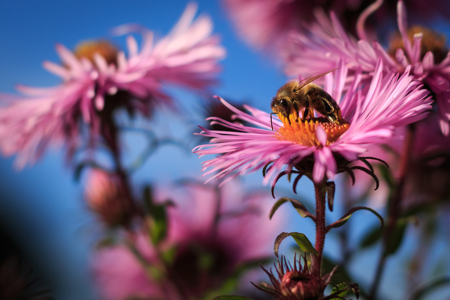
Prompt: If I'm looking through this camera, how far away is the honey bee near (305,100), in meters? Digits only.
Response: 0.113

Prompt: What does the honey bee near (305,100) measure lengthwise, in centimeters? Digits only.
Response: 1.2

